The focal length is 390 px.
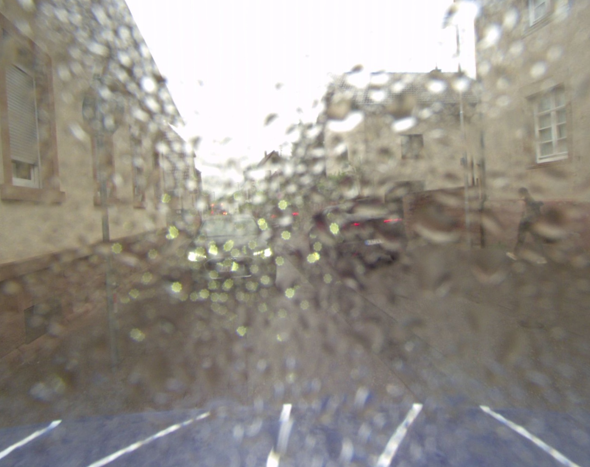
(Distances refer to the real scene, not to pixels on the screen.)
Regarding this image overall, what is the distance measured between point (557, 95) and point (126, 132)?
31.5ft

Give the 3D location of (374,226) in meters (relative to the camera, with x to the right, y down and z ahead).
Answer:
(1.66, -0.15, 8.12)

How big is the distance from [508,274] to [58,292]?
25.6ft

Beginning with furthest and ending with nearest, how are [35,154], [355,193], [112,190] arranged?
[355,193], [112,190], [35,154]

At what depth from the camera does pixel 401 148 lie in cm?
2080

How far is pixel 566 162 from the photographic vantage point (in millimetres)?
7786

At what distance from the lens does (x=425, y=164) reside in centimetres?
2111

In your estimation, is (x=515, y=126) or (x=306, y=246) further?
(x=306, y=246)

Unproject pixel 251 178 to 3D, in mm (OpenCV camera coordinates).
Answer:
(-8082, -10124, 69962)

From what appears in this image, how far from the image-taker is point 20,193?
488cm

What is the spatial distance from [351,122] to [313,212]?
7.63 metres

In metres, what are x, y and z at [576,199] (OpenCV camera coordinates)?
(5.37, -0.66, 7.44)

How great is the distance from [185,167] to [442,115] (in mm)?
16639

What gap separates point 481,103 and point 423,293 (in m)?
6.01

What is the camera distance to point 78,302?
605 centimetres

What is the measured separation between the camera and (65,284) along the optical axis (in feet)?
18.0

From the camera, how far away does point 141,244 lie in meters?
10.0

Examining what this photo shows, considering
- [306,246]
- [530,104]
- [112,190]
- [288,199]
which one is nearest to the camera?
[112,190]

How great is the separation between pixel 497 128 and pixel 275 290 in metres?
6.78

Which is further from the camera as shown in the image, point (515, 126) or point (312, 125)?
point (312, 125)

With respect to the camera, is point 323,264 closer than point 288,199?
Yes

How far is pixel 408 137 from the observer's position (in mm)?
20895

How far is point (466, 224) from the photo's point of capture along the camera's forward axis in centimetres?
1122
